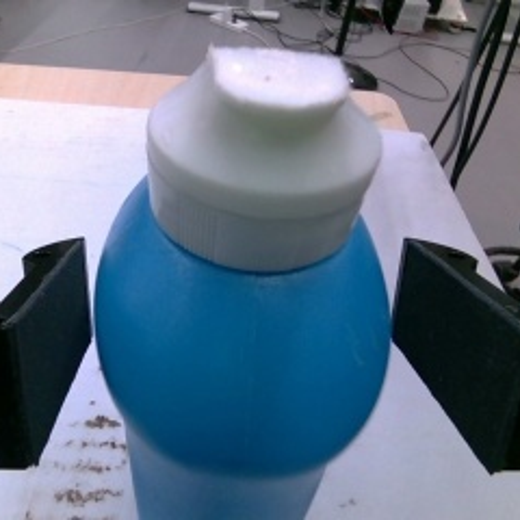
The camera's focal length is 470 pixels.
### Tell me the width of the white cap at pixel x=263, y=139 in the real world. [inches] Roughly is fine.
Best guess: 1 in.

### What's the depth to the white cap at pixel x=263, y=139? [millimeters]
Maybe 53 mm.

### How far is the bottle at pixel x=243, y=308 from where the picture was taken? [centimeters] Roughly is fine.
7 cm from the camera.

